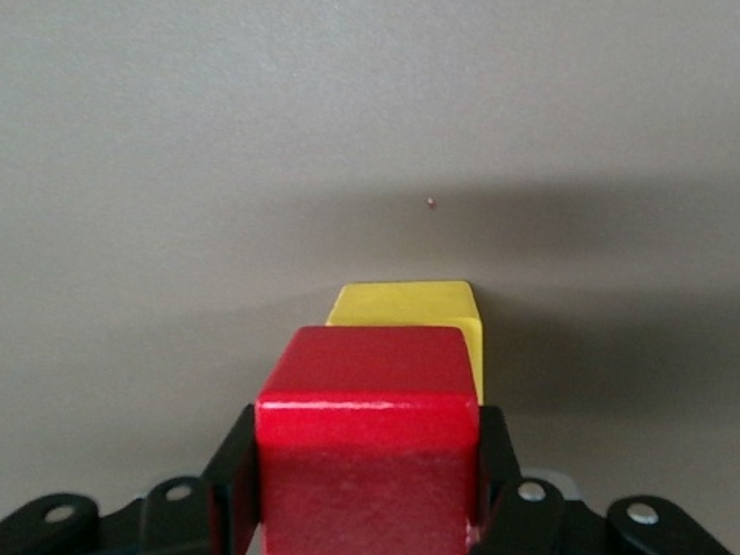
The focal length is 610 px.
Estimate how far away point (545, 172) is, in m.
0.23
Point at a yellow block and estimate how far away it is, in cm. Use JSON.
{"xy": [444, 302], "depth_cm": 21.0}
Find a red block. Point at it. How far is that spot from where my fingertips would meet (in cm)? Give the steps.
Where the fingertips would meet: at (371, 437), depth ≈ 16.4 cm
Red block: at (367, 429), depth ≈ 13.4 cm
Ahead = object depth - fingertip depth = 13.4 - 16.4 = -3.0 cm
Right of the fingertips ≈ 0.1 cm
Down from the fingertips ≈ -1.3 cm
Straight-line distance = √(ahead² + right² + down²) = √((-3.0)² + 0.1² + (-1.3)²) = 3.3 cm
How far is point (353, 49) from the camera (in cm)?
22.5
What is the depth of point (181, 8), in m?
0.22
